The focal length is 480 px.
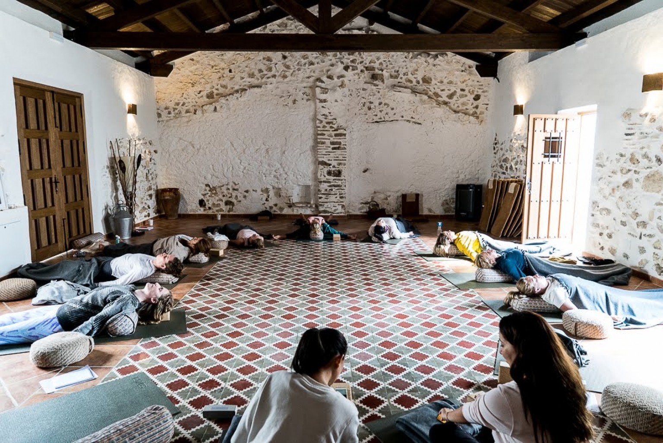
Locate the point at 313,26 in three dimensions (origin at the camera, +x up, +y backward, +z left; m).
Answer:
(3.04, -7.52, 0.29)

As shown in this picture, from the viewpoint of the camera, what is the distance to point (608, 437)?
2.57 meters

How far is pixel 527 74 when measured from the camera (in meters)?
8.70

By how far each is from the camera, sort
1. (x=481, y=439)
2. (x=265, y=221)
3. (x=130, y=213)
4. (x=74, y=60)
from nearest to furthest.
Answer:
(x=481, y=439)
(x=74, y=60)
(x=130, y=213)
(x=265, y=221)

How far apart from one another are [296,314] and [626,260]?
4217 millimetres

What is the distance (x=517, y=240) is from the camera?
812 centimetres

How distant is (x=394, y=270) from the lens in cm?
613

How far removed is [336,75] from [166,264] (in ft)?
21.8

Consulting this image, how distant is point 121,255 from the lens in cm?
543

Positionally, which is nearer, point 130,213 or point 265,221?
point 130,213

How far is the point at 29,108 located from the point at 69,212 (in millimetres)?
1637

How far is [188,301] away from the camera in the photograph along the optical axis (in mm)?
4863

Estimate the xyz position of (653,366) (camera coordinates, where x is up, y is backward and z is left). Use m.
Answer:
(-1.01, -3.37, -2.25)

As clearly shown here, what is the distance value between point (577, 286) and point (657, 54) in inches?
120

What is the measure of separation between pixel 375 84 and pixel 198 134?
4.06m

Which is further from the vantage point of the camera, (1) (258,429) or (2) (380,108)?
(2) (380,108)

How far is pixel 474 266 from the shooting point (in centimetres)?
627

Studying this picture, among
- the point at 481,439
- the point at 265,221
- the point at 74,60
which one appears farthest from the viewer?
the point at 265,221

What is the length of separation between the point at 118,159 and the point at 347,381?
22.5 feet

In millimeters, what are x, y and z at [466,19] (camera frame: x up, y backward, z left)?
(3683, -8789, -2464)

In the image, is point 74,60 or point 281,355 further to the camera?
point 74,60

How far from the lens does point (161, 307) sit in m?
4.23

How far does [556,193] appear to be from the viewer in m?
7.56
